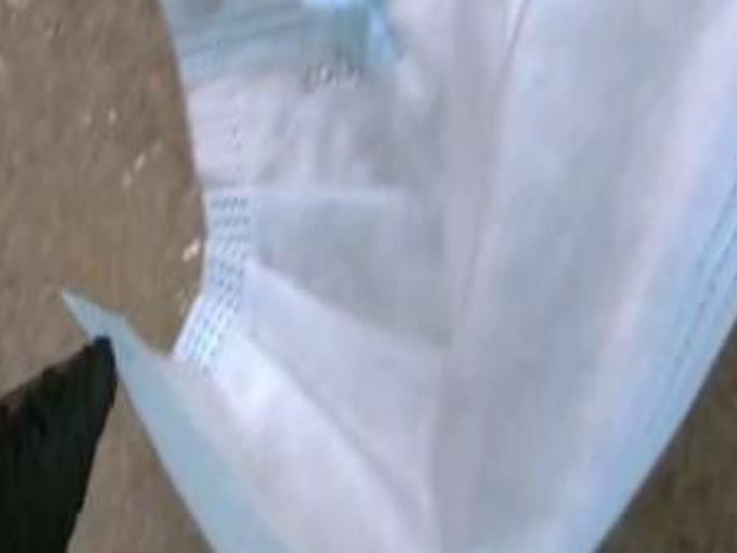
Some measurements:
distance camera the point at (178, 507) About 15.4 centimetres
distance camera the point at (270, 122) About 14.3 centimetres
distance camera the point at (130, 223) About 15.3 centimetres
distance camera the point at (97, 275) About 15.6 centimetres
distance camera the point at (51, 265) About 15.9 centimetres
